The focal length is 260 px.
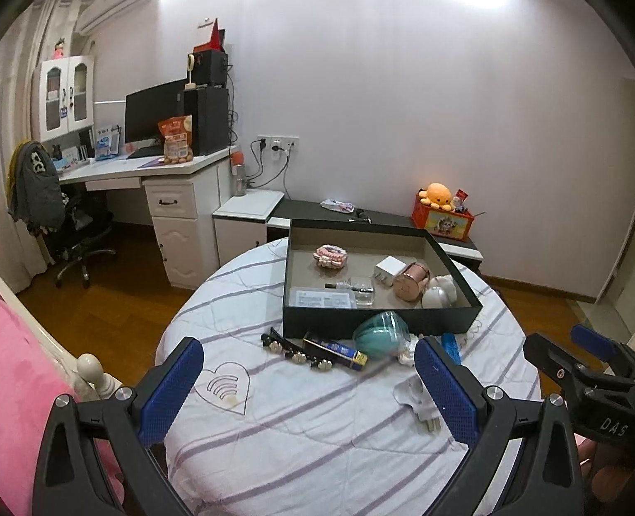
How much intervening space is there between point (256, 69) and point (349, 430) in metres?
1.60

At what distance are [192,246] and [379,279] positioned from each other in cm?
107.3

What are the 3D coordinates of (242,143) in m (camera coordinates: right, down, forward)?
(-0.445, -0.701, 1.393)

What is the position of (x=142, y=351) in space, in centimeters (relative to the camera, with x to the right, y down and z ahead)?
(-84.3, 44.9, 96.3)

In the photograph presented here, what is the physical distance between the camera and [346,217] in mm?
1363

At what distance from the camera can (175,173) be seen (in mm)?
967

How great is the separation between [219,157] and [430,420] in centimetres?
137.0

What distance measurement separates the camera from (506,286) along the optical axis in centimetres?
166.0

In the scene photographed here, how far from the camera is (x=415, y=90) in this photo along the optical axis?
111.2 centimetres

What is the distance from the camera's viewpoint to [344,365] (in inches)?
11.12

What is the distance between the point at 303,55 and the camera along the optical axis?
3.537 ft

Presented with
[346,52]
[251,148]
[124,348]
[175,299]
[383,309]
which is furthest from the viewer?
[251,148]

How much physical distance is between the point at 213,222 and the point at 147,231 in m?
1.07

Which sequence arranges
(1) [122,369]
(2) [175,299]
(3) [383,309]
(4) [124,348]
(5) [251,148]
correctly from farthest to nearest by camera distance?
(5) [251,148], (2) [175,299], (4) [124,348], (1) [122,369], (3) [383,309]

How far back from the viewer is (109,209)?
69.60 inches

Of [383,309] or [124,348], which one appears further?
[124,348]

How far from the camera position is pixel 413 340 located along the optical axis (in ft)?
0.96

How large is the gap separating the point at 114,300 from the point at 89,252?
57.4 centimetres

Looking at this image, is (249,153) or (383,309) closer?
(383,309)

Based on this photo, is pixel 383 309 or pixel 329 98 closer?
pixel 383 309

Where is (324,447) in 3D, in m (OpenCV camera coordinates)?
(0.008, 0.179, 0.193)

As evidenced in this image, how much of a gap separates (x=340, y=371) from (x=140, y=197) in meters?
2.13

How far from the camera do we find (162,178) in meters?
0.99
